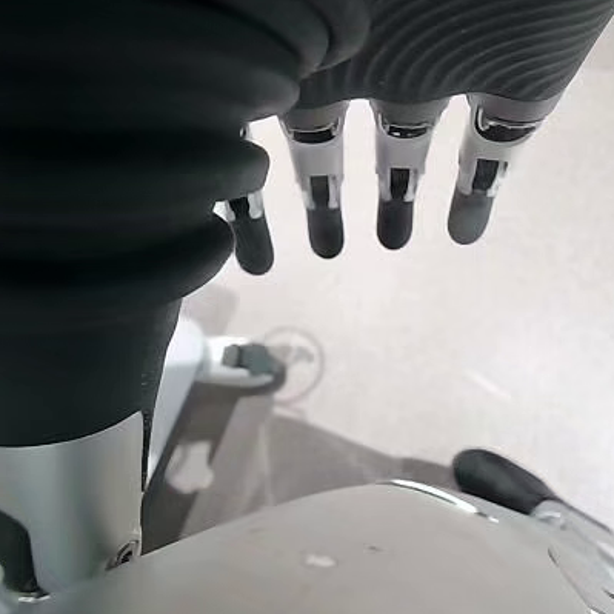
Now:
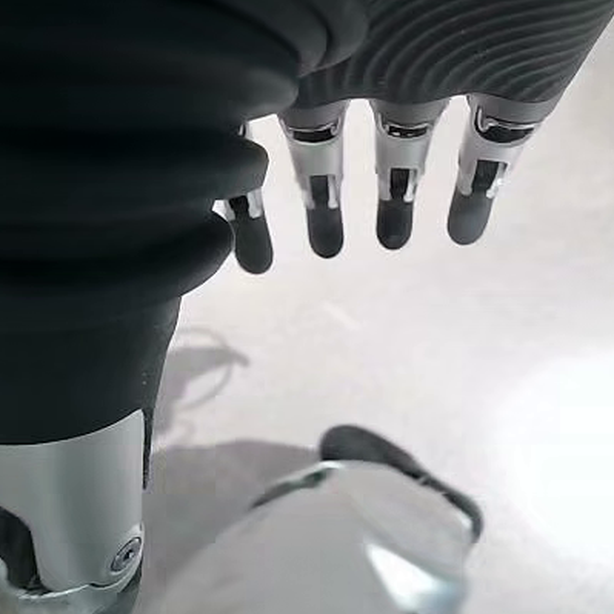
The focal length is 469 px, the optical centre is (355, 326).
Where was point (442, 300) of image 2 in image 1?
[570, 328]
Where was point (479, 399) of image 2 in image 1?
[610, 426]
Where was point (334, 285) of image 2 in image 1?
[461, 313]
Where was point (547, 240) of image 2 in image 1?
out of view
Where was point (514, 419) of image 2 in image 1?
out of view
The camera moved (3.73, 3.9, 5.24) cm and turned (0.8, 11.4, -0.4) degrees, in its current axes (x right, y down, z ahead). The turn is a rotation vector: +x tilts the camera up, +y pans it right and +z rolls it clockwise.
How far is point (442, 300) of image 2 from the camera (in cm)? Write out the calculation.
Same point in image 1: (570, 328)
Lens distortion: small
Without the rotation = (570, 328) rotated by (-0.8, -11.4, 0.4) degrees = (465, 335)
Parallax in y = 335 − 300 = 35 px
Pixels from centre = 335 − 326 = 9 px
Depth = (focal length × move down − pixels from centre × move ahead) ÷ parallax = (469 × 3.9 − 9 × 5.24) ÷ 35 = (1829.1 − 47.16) ÷ 35 = 1781.94 ÷ 35 = 50.9 cm
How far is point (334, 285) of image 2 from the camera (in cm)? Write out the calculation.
Same point in image 1: (461, 313)
Lens distortion: small
Without the rotation = (461, 313) rotated by (-0.8, -11.4, 0.4) degrees = (366, 320)
Parallax in y = 320 − 285 = 35 px
Pixels from centre = 320 − 326 = -6 px
Depth = (focal length × move down − pixels from centre × move ahead) ÷ parallax = (469 × 3.9 − (-6) × 5.24) ÷ 35 = (1829.1 − (-31.44)) ÷ 35 = 1860.54 ÷ 35 = 53.2 cm
